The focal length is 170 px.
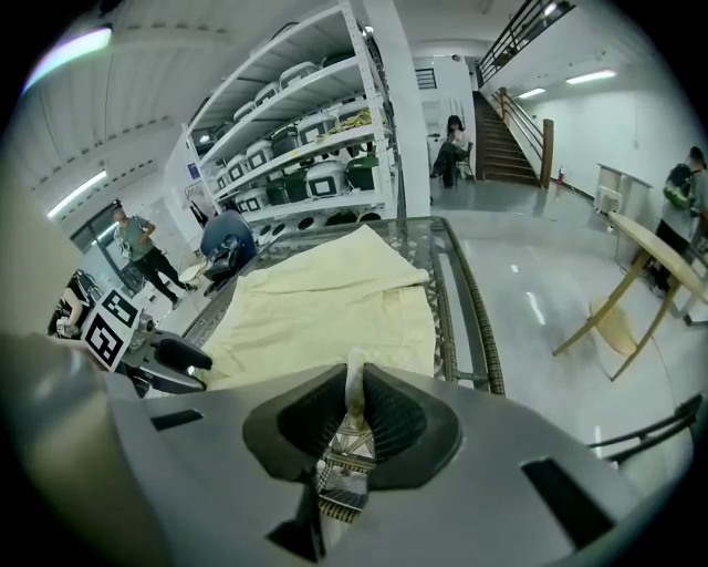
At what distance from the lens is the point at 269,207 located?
61.38 inches

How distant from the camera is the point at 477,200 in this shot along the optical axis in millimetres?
1587

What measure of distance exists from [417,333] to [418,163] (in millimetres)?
1428

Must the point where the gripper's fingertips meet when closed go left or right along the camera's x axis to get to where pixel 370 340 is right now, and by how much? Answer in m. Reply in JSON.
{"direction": "right", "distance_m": 0.024}

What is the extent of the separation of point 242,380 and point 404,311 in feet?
0.822

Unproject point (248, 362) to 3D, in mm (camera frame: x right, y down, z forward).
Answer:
(-164, 120, 214)

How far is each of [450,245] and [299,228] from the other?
59.47 inches

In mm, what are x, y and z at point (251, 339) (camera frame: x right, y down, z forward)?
(-176, 94, 247)

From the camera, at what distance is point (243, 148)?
57.04 inches

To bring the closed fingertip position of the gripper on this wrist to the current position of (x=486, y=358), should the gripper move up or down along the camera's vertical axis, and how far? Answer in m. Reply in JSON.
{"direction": "down", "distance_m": 0.035}

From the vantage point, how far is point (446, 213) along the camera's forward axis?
4.778 ft

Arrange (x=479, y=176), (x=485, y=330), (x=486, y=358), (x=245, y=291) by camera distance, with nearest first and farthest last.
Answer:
(x=486, y=358) → (x=485, y=330) → (x=245, y=291) → (x=479, y=176)

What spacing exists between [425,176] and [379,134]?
1.983ft

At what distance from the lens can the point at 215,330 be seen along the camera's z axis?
0.276 meters

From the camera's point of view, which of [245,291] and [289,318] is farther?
[245,291]

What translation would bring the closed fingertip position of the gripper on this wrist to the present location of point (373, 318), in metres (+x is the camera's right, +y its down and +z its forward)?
(0.031, -0.004, 0.123)

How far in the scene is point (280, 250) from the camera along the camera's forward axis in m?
0.557

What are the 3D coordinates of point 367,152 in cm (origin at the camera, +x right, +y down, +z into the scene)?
(10.8, -122.6, 132.6)

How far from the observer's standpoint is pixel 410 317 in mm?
215

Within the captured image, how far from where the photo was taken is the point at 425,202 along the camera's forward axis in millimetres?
1305

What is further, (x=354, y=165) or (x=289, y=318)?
(x=354, y=165)

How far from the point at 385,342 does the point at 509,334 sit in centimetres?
100.2

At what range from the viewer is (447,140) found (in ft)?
6.499

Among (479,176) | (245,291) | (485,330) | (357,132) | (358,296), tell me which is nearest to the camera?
(485,330)

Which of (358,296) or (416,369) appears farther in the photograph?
(358,296)

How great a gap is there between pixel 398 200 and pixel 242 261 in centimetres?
139.1

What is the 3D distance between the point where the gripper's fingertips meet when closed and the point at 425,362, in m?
0.109
